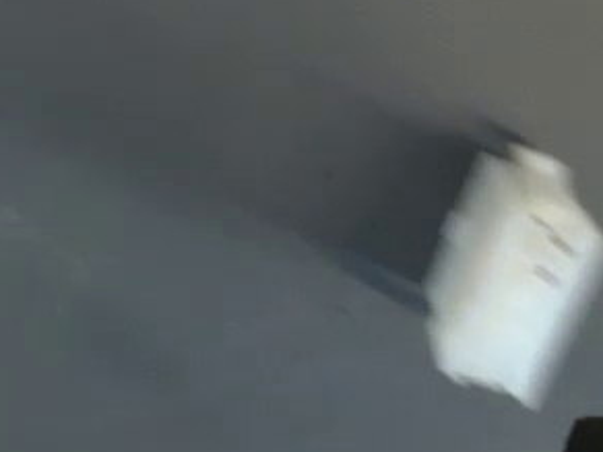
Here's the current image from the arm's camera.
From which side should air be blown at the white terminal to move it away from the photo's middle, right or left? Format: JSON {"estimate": "left"}
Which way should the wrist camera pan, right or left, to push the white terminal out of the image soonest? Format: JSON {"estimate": "left"}
